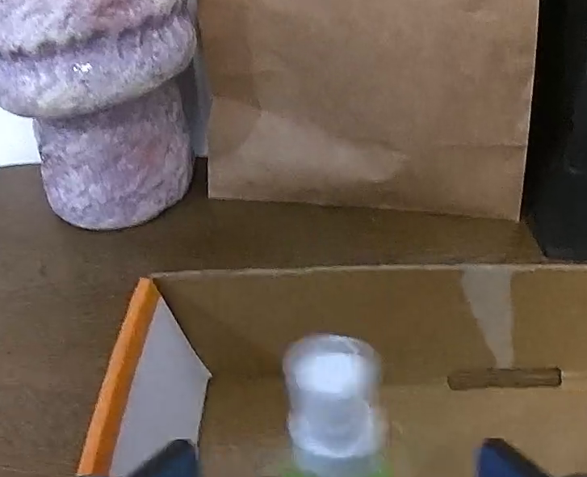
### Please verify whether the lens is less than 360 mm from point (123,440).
yes

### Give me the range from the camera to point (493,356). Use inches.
roughly 10.7 in

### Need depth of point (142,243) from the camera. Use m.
roughly 0.382 m

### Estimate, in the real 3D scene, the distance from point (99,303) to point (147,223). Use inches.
roughly 2.9 in

